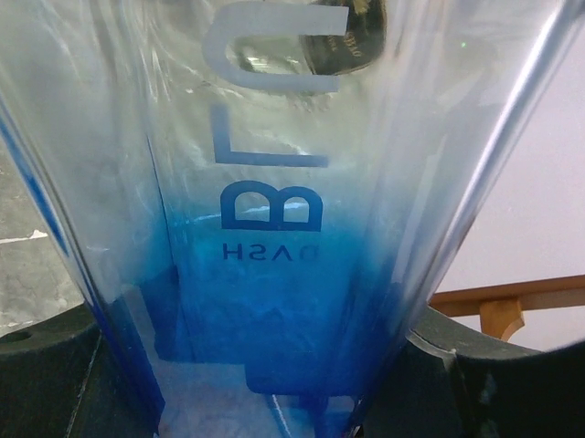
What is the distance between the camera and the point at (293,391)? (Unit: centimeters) 8 cm, roughly.
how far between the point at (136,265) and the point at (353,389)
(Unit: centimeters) ~5 cm
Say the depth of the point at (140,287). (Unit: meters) About 0.07 m.
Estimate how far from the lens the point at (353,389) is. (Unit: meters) Maybe 0.08 m.
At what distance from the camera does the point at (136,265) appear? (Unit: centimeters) It's about 7 cm away.
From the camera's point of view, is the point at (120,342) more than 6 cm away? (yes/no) Yes
